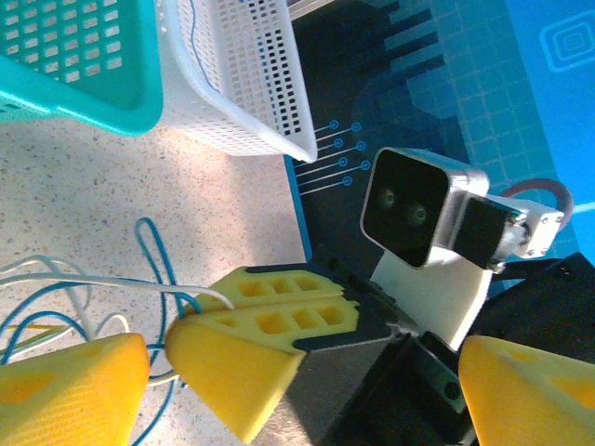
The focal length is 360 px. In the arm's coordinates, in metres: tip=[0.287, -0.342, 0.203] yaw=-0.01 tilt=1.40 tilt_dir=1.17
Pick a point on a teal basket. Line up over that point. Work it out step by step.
Teal basket: pixel (79, 59)
Spot straight below the gripper: (213, 367)
Error right in the image ≈ -0.047 m
Error up in the image ≈ 0.169 m
Image right, in the arm's axes = (cos(yaw), sin(yaw)) = (cos(-0.01), sin(-0.01)) = (1.000, -0.010)
Image up, in the arm's axes = (-sin(yaw), cos(yaw)) = (0.010, 1.000)
Move = error right * image right + error up * image up = -0.047 * (1.000, -0.010) + 0.169 * (0.010, 1.000) = (-0.045, 0.169) m
New position = tip + move = (0.287, -0.342) + (-0.045, 0.169) = (0.242, -0.173) m
Distance to move = sqrt((-0.045)^2 + 0.169^2) = 0.175 m
Lined up before the move (within 0.02 m)? 0.175 >= 0.02, so no
